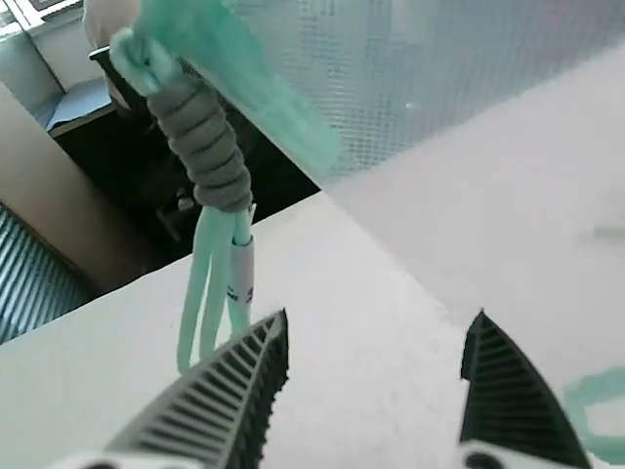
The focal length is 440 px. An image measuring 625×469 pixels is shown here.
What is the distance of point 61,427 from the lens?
405 millimetres

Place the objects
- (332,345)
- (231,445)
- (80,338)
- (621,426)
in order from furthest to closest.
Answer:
1. (80,338)
2. (332,345)
3. (621,426)
4. (231,445)

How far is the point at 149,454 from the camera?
8.0cm

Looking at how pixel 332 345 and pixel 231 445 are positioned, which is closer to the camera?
pixel 231 445

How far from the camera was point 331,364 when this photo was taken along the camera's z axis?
1.187 feet

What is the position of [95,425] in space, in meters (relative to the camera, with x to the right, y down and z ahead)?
(-0.194, 0.168, 0.393)

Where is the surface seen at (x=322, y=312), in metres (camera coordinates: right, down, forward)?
(0.009, 0.071, 0.410)

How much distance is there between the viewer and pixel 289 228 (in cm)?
53.1

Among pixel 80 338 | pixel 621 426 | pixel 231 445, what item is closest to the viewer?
pixel 231 445

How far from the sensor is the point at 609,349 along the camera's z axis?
0.30 meters

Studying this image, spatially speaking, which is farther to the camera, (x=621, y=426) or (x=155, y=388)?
(x=155, y=388)

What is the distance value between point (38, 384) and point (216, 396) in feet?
1.54

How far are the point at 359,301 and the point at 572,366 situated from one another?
0.17m

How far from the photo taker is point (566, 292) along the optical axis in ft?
1.12

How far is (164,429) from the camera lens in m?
0.09

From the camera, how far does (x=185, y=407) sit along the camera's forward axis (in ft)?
0.30

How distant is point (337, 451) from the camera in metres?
0.30

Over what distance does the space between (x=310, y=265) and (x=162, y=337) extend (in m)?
0.17

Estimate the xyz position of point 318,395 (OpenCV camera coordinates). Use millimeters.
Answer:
(4, 124, 344)

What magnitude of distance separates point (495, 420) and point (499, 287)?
30.0cm

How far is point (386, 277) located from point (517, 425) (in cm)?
32.9

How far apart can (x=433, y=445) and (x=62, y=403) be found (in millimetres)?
353
